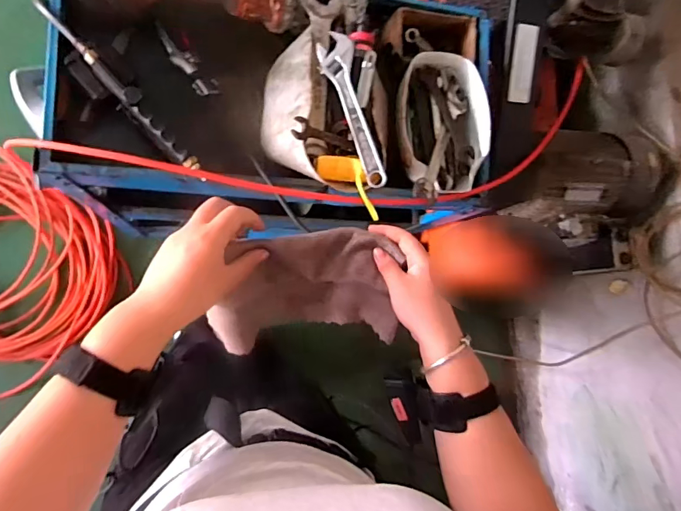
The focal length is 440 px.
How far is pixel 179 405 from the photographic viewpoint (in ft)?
2.698

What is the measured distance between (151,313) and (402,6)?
0.680 metres

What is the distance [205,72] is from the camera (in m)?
0.721

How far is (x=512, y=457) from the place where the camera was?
38.5 cm

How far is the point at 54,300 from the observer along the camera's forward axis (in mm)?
1228

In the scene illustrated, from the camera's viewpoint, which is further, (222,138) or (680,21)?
(680,21)

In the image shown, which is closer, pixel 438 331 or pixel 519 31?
pixel 438 331

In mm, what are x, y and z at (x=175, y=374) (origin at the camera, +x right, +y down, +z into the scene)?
(-305, 219, 816)

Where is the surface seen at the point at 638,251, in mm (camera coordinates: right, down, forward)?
(675, -9, 1017)

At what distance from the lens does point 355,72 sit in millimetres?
672

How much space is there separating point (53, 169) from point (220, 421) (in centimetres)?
41.9

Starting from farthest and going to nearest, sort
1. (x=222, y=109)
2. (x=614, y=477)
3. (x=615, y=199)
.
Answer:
(x=614, y=477)
(x=615, y=199)
(x=222, y=109)

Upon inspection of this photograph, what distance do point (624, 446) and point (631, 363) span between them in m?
0.226

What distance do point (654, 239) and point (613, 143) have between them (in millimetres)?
265

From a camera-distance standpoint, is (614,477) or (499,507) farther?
(614,477)

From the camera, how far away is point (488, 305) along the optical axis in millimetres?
1521

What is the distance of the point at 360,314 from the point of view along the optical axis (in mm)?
499

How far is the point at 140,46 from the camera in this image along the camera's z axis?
68.9cm

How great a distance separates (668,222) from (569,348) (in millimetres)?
482

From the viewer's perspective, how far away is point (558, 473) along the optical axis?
139.5 centimetres

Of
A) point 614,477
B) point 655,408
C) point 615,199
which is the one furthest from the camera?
point 614,477

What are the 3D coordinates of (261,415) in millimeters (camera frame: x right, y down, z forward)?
(-87, 175, 486)

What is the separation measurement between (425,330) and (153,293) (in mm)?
244
